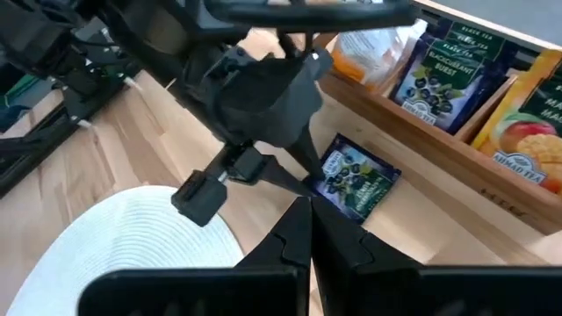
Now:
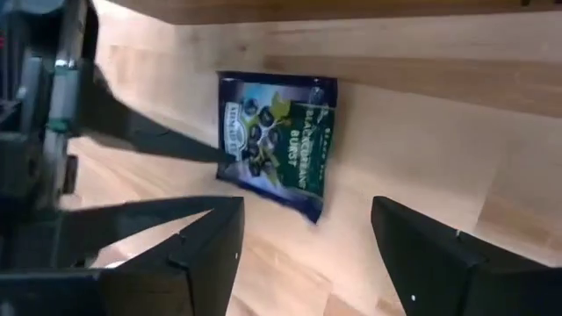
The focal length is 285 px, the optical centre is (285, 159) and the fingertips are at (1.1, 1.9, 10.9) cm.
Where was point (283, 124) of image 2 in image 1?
[363, 176]
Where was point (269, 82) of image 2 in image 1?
[364, 154]
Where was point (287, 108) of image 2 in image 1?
[369, 170]
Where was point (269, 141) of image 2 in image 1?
[350, 180]
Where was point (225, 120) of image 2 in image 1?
[329, 157]
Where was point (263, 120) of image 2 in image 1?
[353, 169]
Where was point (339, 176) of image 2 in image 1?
[375, 214]
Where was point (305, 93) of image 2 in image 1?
[382, 169]
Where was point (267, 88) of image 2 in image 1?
[362, 155]
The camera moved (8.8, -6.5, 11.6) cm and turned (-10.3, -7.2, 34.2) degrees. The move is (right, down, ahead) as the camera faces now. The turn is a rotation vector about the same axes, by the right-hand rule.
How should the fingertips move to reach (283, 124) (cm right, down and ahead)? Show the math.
Match in image 1: (363, 176)
Lens distortion: small
Corrected for the turn = (363, 176) rotated by (10.3, 7.2, -34.2) degrees = (383, 66)
Disparity in x = 383 − 283 = 100 px
Pixels from centre = 383 − 285 = 98 px
Depth = (focal length × move right − pixels from centre × move ahead) ÷ disparity = (285 × 8.8 − 98 × 11.6) ÷ 100 = (2508 − 1136.8) ÷ 100 = 1371.2 ÷ 100 = 13.7 cm
Right of the camera = (x − centre x) × depth ÷ focal length = (283 − 285) × 13.7 ÷ 285 = -0.1 cm
Down from the camera = (y − centre y) × depth ÷ focal length = (124 − 159) × 13.7 ÷ 285 = -1.7 cm
From the fingertips = (right, down, depth) − fingertips = (-0.1, -1.7, 13.7) − (1.1, 1.9, 10.9) = (-1.2, -3.6, 2.8) cm
Between the fingers? no
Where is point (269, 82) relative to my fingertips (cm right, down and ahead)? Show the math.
Match in image 1: (364, 154)
Lens distortion: small
Corrected for the turn = (364, 154) rotated by (10.3, 7.2, -34.2) degrees = (372, 45)
Disparity in x = 372 − 269 = 103 px
Pixels from centre = 372 − 285 = 87 px
Depth = (focal length × move right − pixels from centre × move ahead) ÷ disparity = (285 × 8.8 − 87 × 11.6) ÷ 103 = (2508 − 1009.2) ÷ 103 = 1498.8 ÷ 103 = 14.6 cm
Right of the camera = (x − centre x) × depth ÷ focal length = (269 − 285) × 14.6 ÷ 285 = -0.8 cm
Down from the camera = (y − centre y) × depth ÷ focal length = (82 − 159) × 14.6 ÷ 285 = -3.9 cm
From the fingertips = (right, down, depth) − fingertips = (-0.8, -3.9, 14.6) − (1.1, 1.9, 10.9) = (-1.9, -5.8, 3.7) cm
Between the fingers? no
